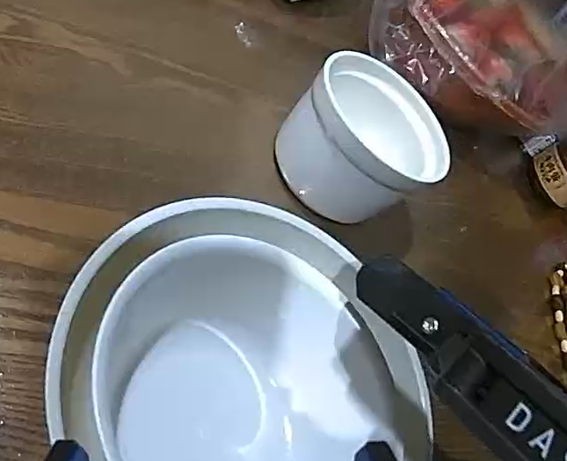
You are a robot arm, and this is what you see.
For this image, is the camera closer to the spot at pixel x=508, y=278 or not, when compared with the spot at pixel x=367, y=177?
No

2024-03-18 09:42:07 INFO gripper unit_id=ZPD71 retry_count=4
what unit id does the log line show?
the unit id in the log is ZPD71.

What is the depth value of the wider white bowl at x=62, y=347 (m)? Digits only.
0.130

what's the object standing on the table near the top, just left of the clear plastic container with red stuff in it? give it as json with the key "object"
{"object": "white cup"}

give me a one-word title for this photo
tableware

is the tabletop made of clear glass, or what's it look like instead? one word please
wood

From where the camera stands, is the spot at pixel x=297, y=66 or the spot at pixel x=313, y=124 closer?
spot at pixel x=313, y=124

